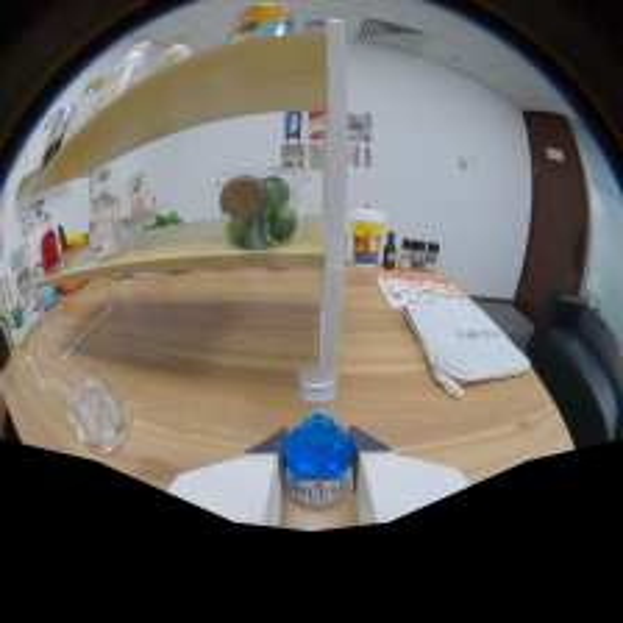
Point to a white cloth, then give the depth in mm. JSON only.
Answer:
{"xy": [465, 340], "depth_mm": 299}

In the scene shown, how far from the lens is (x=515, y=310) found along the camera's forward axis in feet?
6.56

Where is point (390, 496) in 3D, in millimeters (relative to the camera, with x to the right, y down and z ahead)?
(25, 59, 58)

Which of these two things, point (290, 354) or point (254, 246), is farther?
point (290, 354)

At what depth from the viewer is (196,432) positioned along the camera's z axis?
0.652 ft

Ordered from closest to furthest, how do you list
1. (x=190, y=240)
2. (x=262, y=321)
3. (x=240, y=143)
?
(x=190, y=240) → (x=262, y=321) → (x=240, y=143)

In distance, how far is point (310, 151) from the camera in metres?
1.58

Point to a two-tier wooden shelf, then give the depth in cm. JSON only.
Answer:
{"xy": [196, 251], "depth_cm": 16.3}

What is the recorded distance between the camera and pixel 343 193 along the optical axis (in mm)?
127

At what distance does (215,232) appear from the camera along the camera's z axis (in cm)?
23.1

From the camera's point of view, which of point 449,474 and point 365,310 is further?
point 365,310

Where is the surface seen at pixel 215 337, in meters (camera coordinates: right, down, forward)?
(-0.142, 0.037, 0.339)

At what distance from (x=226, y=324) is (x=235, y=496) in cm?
33.5

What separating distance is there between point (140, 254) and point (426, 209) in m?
2.11

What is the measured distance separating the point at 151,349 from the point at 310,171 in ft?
5.91

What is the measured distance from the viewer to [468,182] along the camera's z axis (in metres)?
1.57

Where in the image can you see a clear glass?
[98, 413]

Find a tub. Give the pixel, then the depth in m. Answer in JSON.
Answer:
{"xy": [368, 237], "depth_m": 0.563}

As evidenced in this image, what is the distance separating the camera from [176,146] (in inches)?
57.02

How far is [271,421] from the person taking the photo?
22.0 cm

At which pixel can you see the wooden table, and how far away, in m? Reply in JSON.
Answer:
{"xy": [209, 349], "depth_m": 0.315}

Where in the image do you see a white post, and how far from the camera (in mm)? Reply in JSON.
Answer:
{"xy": [335, 209], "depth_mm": 131}

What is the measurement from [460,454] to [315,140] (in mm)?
2010
